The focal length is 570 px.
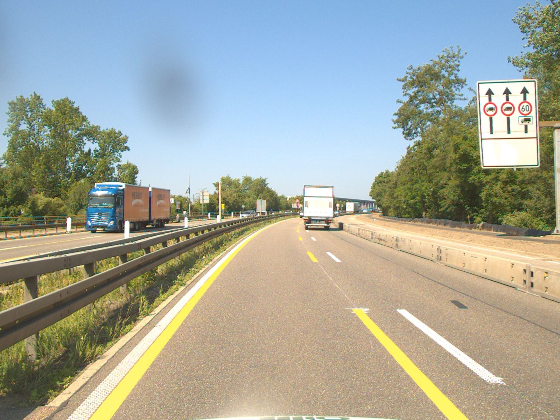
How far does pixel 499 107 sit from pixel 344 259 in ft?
50.0

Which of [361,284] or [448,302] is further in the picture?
[361,284]

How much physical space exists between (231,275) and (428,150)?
179 ft

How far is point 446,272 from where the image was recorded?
14823 millimetres

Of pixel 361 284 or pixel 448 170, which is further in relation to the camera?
pixel 448 170

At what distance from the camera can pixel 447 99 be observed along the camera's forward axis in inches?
2180

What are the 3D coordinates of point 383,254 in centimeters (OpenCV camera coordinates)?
(375, 156, 2060)

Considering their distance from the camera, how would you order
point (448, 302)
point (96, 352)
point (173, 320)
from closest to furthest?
point (96, 352), point (173, 320), point (448, 302)

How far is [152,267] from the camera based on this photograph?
34.6 ft

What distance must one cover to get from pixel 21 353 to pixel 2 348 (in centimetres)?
158

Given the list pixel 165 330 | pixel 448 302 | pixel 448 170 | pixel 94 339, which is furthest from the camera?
pixel 448 170

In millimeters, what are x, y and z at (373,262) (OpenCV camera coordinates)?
(2913, 1555, 17610)

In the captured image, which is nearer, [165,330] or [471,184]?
[165,330]

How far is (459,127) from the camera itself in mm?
51739

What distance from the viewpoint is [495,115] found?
28.7 metres

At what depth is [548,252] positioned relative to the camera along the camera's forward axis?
2048cm

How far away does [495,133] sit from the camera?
2870cm

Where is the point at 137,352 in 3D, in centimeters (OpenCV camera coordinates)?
(-155, 149, 615)

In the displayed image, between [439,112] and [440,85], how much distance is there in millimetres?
2688

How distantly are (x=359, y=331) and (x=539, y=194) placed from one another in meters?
34.6

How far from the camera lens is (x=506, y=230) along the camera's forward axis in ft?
123

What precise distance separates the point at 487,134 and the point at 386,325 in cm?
2352

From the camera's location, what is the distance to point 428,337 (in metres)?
7.10
